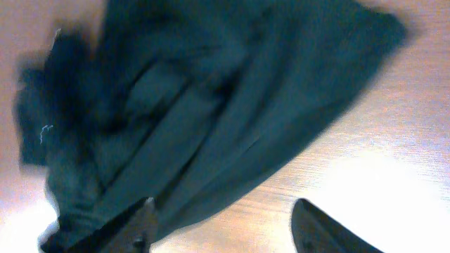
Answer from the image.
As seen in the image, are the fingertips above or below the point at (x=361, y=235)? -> above
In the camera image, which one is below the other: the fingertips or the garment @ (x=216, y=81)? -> the fingertips
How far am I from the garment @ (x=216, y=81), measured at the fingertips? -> 174 mm
